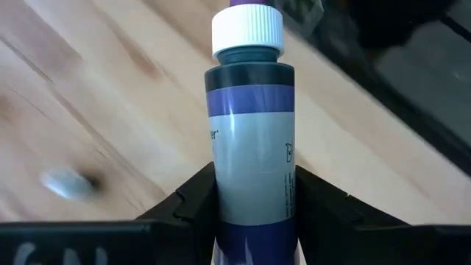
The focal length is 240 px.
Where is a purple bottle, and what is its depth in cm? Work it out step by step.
Location: (250, 140)
Opposite edges: (210, 133), (294, 131)
Size in the image = √((294 - 210)² + (133 - 131)²) = 84 px
Real size ≈ 2.8 cm
Distance = focal length · real size / size in the image = 240 · 2.8 / 84 = 8.0 cm
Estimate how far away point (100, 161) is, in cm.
21.0
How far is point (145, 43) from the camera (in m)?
0.25
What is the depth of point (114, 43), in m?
0.25
